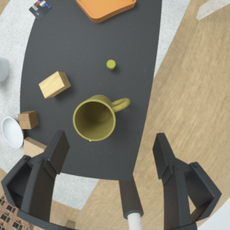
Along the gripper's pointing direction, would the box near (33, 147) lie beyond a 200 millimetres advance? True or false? false
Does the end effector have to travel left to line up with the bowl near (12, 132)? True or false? true
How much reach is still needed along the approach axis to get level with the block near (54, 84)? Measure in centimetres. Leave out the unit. 14.8
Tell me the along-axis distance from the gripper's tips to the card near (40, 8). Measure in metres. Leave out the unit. 0.271
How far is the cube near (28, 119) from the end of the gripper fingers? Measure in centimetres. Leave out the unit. 26.3
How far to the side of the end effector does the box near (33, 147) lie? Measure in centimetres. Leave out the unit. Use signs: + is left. 24.7
